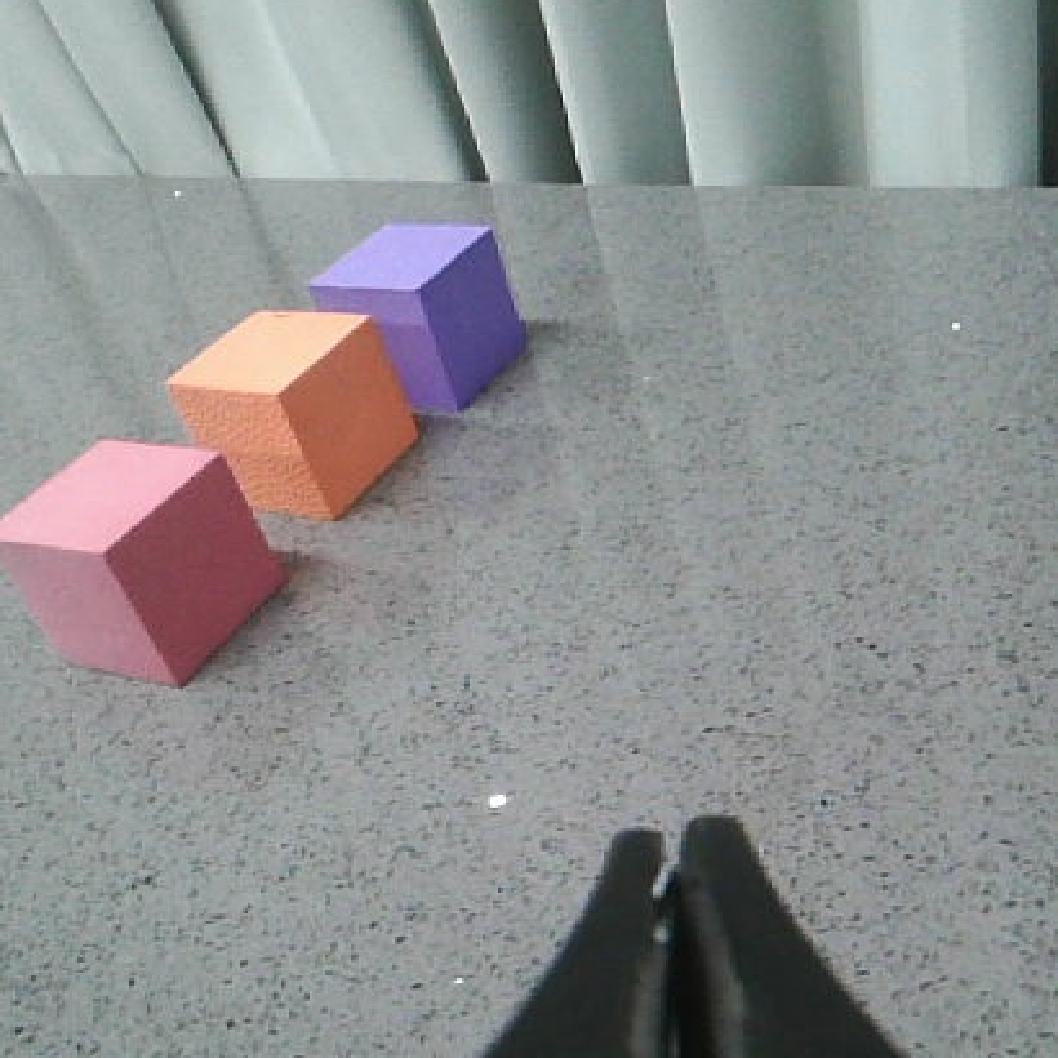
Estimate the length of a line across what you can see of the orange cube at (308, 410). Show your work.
True span ≈ 8.3 cm
Edge pixels: (235, 327), (372, 482)
Apparent span = √((372 - 235)² + (482 - 327)²) = 207 px
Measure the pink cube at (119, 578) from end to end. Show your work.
True span ≈ 8.4 cm
Edge pixels: (47, 632), (239, 489)
Apparent span = √((239 - 47)² + (632 - 489)²) = 239 px
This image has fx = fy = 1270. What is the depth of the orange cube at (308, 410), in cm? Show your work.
Distance = focal length × true span / apparent span = 1270 × 8.3 / 207 = 50.9 cm
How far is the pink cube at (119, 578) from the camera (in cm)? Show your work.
Distance = focal length × true span / apparent span = 1270 × 8.4 / 239 = 44.6 cm
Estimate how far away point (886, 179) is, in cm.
67.5
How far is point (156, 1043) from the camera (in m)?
0.327
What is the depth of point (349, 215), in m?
0.774
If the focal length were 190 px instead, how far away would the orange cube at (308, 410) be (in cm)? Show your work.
Distance = focal length × true span / apparent span = 190 × 8.3 / 207 = 7.6 cm
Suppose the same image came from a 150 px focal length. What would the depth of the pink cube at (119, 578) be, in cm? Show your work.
Distance = focal length × true span / apparent span = 150 × 8.4 / 239 = 5.3 cm
